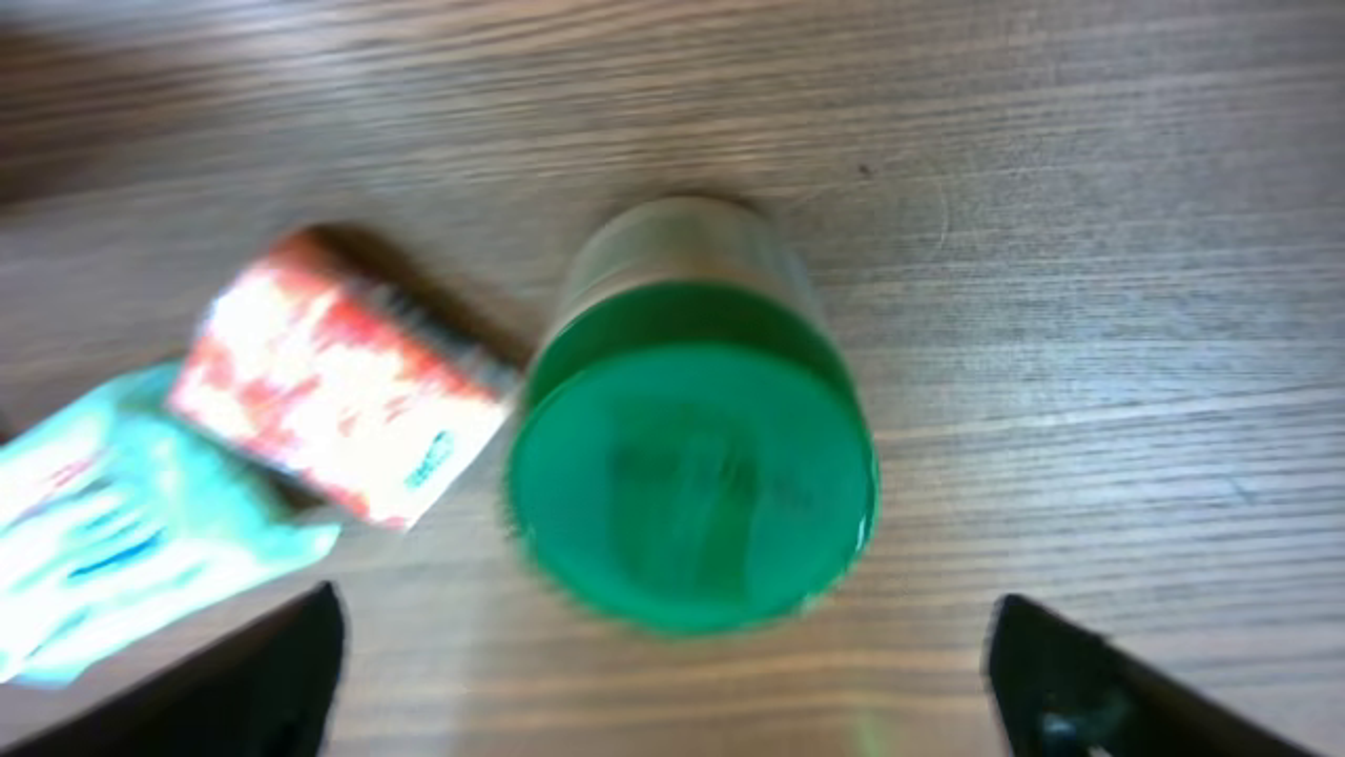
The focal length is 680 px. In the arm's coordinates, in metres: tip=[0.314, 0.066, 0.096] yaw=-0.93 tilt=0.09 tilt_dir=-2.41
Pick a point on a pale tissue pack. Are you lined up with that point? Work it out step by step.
Pale tissue pack: pixel (148, 528)
Spot straight below the gripper: (664, 535)
Gap right in the image ~ -0.151 m
Gap up in the image ~ -0.058 m
Image right, in the arm's axes = (cos(yaw), sin(yaw)) = (cos(-0.93), sin(-0.93)) = (0.598, -0.802)
Image up, in the arm's axes = (-sin(yaw), cos(yaw)) = (0.802, 0.598)
Move = gap right * image right + gap up * image up = -0.151 * (0.598, -0.802) + (-0.058) * (0.802, 0.598) = (-0.137, 0.086) m
Goal = tip + move = (0.314, 0.066) + (-0.137, 0.086) = (0.177, 0.152) m
Length of the move = sqrt((-0.137)**2 + 0.086**2) = 0.162 m
Lined up (within 0.02 m)? 0.162 >= 0.02, so no
